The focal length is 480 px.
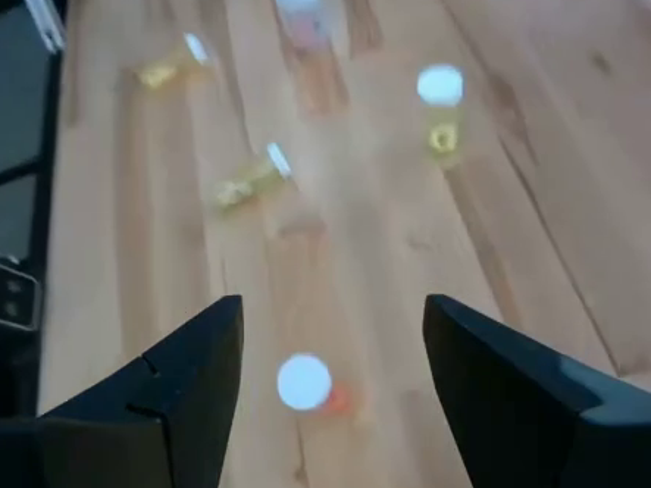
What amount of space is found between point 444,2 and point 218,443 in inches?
16.09

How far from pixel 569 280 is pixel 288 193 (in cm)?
19.2

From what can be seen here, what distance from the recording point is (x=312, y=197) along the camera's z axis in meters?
0.347

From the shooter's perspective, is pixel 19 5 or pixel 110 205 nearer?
pixel 110 205

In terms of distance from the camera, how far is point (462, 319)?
9.4 cm

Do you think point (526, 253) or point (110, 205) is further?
point (110, 205)

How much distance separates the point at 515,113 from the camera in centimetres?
33.6

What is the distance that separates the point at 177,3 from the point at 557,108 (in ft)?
1.258

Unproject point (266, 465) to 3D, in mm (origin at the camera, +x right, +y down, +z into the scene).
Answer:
(-35, 130, 278)

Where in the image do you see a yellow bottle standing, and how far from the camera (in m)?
(441, 103), 0.294 m

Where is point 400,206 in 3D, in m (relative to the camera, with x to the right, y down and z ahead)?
(0.051, -0.026, 0.327)

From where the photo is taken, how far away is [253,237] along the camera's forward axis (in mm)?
345

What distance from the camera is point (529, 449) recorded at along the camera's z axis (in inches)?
2.86

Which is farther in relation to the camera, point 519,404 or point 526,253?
point 526,253

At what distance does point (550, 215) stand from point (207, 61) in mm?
321

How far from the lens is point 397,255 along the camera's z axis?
1.030 feet

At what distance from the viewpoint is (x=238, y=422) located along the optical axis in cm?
29.2

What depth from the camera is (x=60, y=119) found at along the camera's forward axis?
45.1 centimetres
